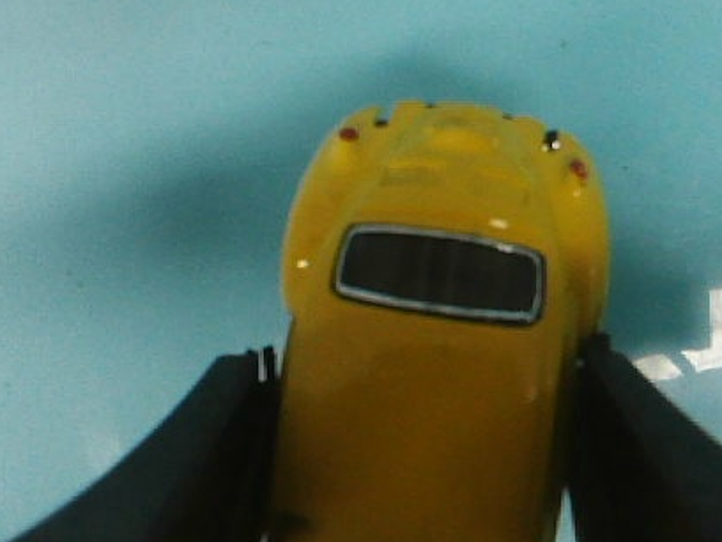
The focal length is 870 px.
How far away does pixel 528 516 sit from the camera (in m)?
0.105

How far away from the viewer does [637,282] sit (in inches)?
6.87

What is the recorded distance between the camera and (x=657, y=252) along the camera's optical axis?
0.173 metres

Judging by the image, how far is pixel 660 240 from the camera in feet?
0.567

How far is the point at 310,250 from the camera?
0.388 ft

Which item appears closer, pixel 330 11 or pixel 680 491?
pixel 680 491

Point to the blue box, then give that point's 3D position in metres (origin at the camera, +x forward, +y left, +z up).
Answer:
(117,39), at (0.183, 0.051, 0.048)

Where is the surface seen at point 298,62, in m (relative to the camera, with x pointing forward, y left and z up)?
(0.178, 0.013, 0.043)

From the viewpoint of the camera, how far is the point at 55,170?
0.617 feet

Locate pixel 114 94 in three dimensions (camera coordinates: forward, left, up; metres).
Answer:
(0.184, 0.052, 0.037)

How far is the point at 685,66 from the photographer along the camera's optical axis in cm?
16.8

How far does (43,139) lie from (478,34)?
3.70 inches

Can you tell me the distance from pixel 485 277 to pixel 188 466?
0.135 ft

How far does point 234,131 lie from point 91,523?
0.376 ft

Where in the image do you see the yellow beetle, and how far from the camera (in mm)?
(445,358), 105 mm

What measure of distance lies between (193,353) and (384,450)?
3.65 inches

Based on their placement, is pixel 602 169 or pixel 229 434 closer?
pixel 229 434

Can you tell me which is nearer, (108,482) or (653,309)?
(108,482)

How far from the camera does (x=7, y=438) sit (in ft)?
0.645
